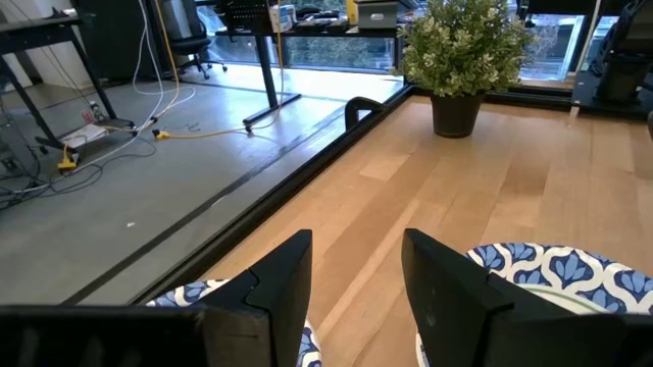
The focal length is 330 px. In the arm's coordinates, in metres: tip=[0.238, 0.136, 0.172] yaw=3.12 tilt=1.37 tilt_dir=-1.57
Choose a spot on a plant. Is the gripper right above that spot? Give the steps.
Plant: at (467, 40)
Where the gripper would land: below the picture
Gap right in the picture ≈ 0.175 m
Gap up in the picture ≈ 0.403 m
Picture right, in the arm's axes = (cos(yaw), sin(yaw)) = (cos(3.12), sin(3.12)) = (-1.000, 0.022)
Picture up, in the arm's axes = (-sin(yaw), cos(yaw)) = (-0.022, -1.000)
Move = gap right · picture right + gap up · picture up = 0.175 · (-1.000, 0.022) + 0.403 · (-0.022, -1.000) = (-0.184, -0.399) m
New position = tip + move = (0.238, 0.136) + (-0.184, -0.399) = (0.054, -0.263) m
Distance to move = √((-0.184)² + (-0.399)²) = 0.439 m
Lined up (within 0.02 m)? 0.439 ≥ 0.02, so no
